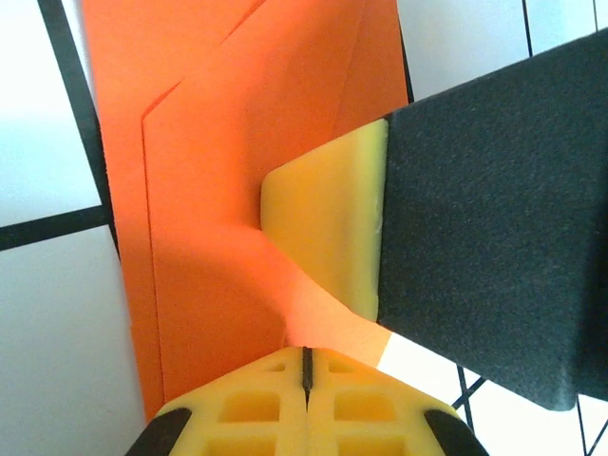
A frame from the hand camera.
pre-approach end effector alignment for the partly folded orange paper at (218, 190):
0.021 m to the left and 0.042 m up.
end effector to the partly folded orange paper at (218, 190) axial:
0.014 m.
